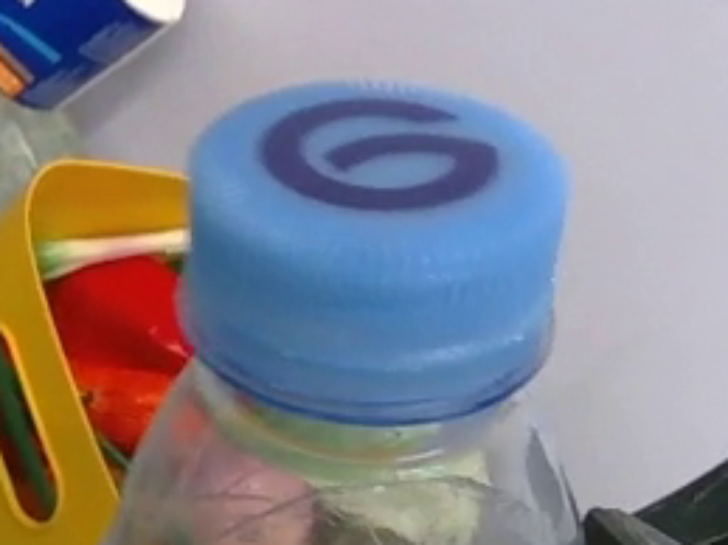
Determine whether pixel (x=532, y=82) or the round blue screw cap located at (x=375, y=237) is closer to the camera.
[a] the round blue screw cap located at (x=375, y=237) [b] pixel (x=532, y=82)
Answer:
[a]
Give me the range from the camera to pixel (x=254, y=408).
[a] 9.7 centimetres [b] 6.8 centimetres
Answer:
[a]
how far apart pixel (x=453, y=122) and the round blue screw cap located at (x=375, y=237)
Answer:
1.6 centimetres
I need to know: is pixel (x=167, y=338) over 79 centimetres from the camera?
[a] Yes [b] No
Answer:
[b]
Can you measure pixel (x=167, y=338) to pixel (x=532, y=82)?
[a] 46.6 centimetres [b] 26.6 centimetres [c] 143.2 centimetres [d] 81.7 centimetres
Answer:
[b]
